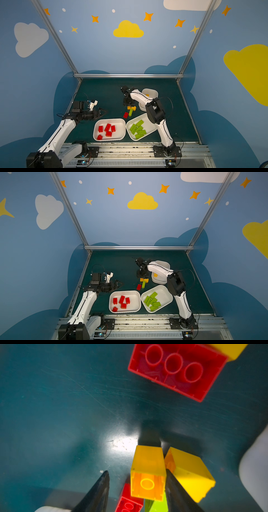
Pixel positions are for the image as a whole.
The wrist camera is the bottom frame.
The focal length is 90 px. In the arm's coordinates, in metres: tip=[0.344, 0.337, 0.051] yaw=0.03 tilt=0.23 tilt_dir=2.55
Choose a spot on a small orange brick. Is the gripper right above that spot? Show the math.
Small orange brick: pixel (147, 475)
Spot straight below the gripper: (134, 475)
Error right in the image ≈ 0.013 m
Error up in the image ≈ 0.009 m
Image right, in the arm's axes = (cos(yaw), sin(yaw)) = (cos(0.03), sin(0.03)) = (1.000, 0.030)
Image up, in the arm's axes = (-sin(yaw), cos(yaw)) = (-0.030, 1.000)
Move = error right × image right + error up × image up = 0.013 × (1.000, 0.030) + 0.009 × (-0.030, 1.000) = (0.013, 0.009) m
Target = tip + move = (0.344, 0.337) + (0.013, 0.009) = (0.357, 0.346) m
Length of the move = √(0.013² + 0.009²) = 0.016 m
Lined up (within 0.02 m)? 0.016 < 0.02, so yes
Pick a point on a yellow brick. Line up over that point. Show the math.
Yellow brick: pixel (190, 475)
Spot straight below the gripper: (134, 475)
Error right in the image ≈ 0.052 m
Error up in the image ≈ 0.005 m
Image right, in the arm's axes = (cos(yaw), sin(yaw)) = (cos(0.03), sin(0.03)) = (1.000, 0.030)
Image up, in the arm's axes = (-sin(yaw), cos(yaw)) = (-0.030, 1.000)
Move = error right × image right + error up × image up = 0.052 × (1.000, 0.030) + 0.005 × (-0.030, 1.000) = (0.052, 0.007) m
Target = tip + move = (0.344, 0.337) + (0.052, 0.007) = (0.396, 0.344) m
Length of the move = √(0.052² + 0.007²) = 0.052 m
Lined up already (within 0.02 m)? 0.052 ≥ 0.02, so no
